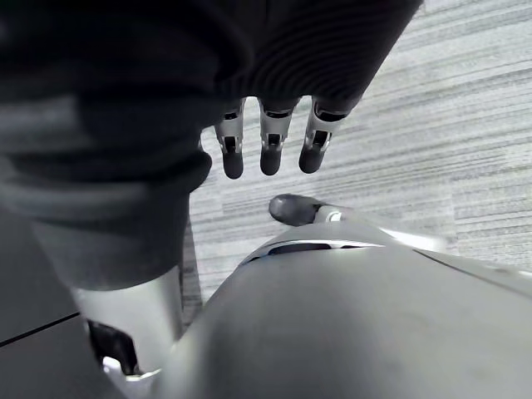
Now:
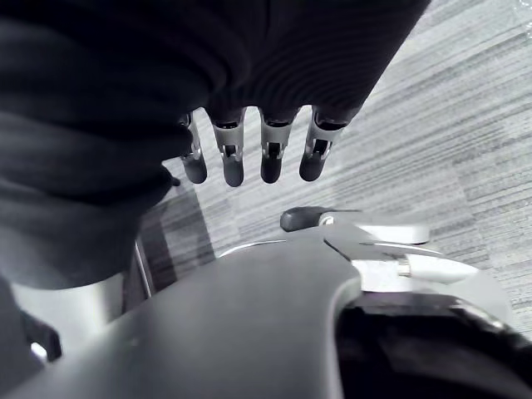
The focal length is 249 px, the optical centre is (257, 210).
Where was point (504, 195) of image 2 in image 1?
[489, 220]
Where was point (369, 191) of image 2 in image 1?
[364, 191]
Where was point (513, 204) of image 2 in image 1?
[494, 230]
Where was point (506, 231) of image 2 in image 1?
[483, 254]
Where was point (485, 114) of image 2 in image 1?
[491, 137]
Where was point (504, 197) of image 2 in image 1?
[488, 222]
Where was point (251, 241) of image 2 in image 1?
[232, 220]
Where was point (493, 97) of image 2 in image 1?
[502, 123]
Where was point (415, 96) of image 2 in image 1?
[430, 104]
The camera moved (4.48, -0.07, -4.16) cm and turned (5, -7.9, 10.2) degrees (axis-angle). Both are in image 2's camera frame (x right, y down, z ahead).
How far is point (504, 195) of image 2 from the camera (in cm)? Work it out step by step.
Match in image 1: (489, 220)
Lens distortion: too large to triangulate
Estimated depth ≈ 41.3 cm
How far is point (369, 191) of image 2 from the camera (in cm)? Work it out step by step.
Match in image 1: (364, 191)
Lens distortion: small
Without the rotation = (364, 191) rotated by (-5, 7.9, -10.2) degrees = (403, 189)
Parallax in x = 403 - 369 = 34 px
Pixels from centre = 403 - 257 = 146 px
Depth = (focal length · move right - pixels from centre · move ahead) / parallax = (249 · 4.48 - 146 · (-4.16)) / 34 = (1115.52 - (-607.36)) / 34 = 1722.88 / 34 = 50.7 cm
